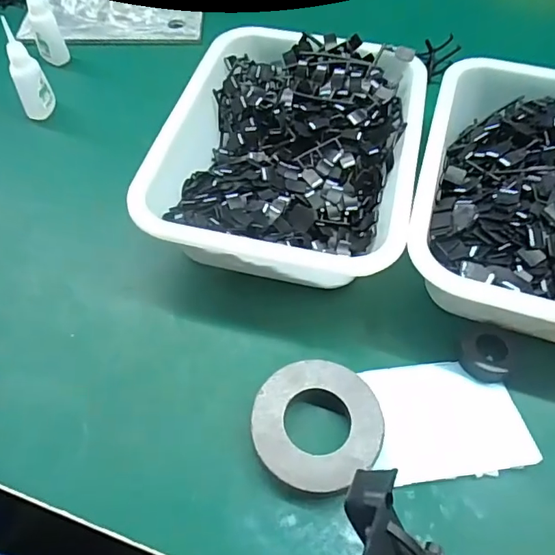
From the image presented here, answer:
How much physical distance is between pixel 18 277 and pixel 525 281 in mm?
352

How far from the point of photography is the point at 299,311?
0.35 m

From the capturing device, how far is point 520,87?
433 millimetres

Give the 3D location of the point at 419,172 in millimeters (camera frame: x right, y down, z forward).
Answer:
(100, -74, 352)

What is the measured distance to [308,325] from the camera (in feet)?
1.14

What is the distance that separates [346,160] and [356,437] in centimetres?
21.4

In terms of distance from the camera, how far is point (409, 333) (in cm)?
34.0

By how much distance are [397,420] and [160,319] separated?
0.17m

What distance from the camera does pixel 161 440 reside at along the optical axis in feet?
1.00

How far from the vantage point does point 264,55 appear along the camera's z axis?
1.490 feet

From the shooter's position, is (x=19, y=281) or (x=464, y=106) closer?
(x=19, y=281)

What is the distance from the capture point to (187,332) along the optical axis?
345mm

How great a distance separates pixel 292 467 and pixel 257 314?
0.11 meters

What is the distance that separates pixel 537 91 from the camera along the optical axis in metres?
0.43

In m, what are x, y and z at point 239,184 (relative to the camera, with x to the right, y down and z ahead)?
(-0.029, -0.070, 0.381)

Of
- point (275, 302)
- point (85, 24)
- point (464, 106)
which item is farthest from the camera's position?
point (85, 24)

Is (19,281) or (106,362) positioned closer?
(106,362)

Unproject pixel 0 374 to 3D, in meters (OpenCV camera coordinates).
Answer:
(-0.178, 0.063, 0.322)

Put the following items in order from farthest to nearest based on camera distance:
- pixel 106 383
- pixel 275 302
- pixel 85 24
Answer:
pixel 85 24, pixel 275 302, pixel 106 383

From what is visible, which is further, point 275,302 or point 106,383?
point 275,302

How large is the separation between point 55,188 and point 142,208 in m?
0.15

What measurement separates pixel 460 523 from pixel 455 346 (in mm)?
106

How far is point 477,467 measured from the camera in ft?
0.96
